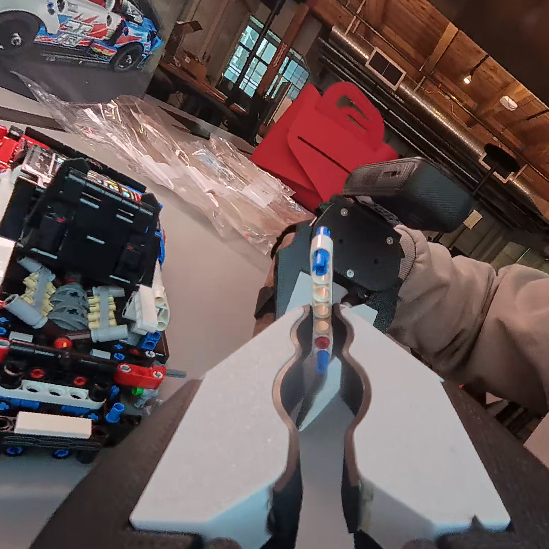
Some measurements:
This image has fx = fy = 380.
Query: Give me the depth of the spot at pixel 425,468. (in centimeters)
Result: 6.5 centimeters
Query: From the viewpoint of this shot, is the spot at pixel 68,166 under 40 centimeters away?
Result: Yes
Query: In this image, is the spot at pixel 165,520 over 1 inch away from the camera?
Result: Yes
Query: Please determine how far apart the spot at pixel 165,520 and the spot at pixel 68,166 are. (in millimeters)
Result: 182 millimeters
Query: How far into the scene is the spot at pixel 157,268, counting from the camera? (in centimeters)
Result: 27.2 centimeters
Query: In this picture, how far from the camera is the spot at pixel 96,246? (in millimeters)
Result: 215 millimeters
